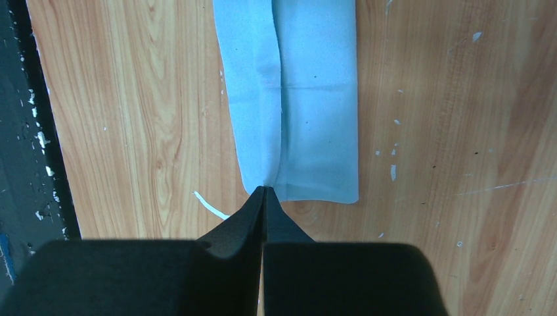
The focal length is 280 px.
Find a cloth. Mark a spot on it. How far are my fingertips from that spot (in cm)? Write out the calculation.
Where the fingertips would meet: at (264, 193), depth ≈ 14.9 cm
Cloth: at (287, 39), depth ≈ 13.6 cm
Forward = object depth - fingertip depth = 13.6 - 14.9 = -1.3 cm
Right of the fingertips ≈ 1.1 cm
Down from the fingertips ≈ -7.6 cm
Total distance = √(forward² + right² + down²) = √((-1.3)² + 1.1² + (-7.6)²) = 7.8 cm
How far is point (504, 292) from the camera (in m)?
0.154
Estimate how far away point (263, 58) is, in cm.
14.1
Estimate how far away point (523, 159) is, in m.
0.132
